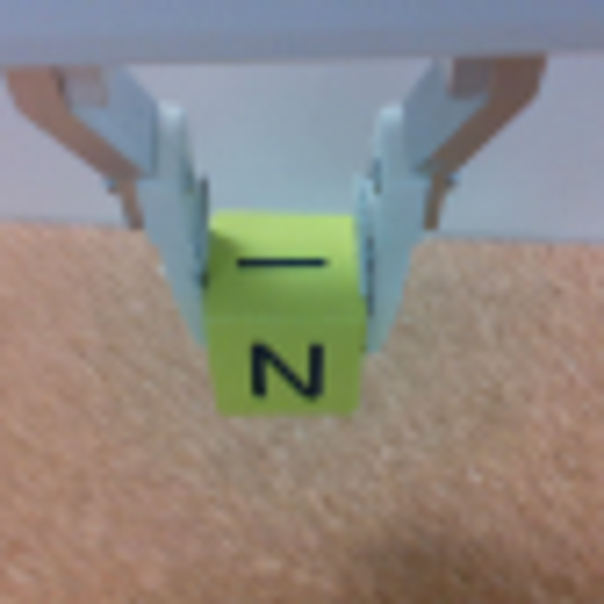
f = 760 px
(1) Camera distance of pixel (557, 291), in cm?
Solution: 33.8 cm, roughly.
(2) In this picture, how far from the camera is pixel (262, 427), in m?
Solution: Maybe 0.289 m.
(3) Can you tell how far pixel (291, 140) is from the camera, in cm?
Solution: It's about 38.3 cm away.
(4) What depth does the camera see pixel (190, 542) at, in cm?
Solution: Close to 25.5 cm.
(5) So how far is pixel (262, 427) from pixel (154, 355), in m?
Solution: Somewhere around 0.067 m.
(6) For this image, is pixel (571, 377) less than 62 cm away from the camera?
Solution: yes
